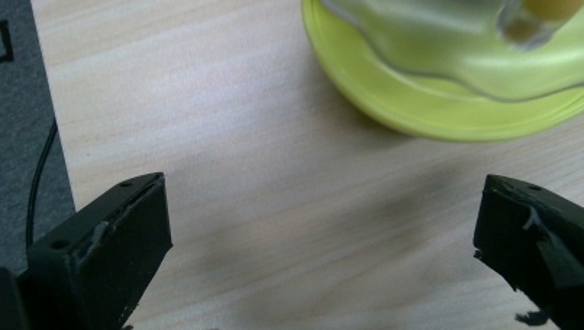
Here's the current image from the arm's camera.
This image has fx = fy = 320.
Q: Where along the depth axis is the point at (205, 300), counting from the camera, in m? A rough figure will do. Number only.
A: 0.11
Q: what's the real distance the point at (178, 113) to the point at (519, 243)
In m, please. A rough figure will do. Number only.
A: 0.12
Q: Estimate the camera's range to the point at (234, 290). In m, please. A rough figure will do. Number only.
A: 0.11
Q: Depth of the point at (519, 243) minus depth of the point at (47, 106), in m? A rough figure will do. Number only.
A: -0.73
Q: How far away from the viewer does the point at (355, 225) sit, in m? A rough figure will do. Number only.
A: 0.12
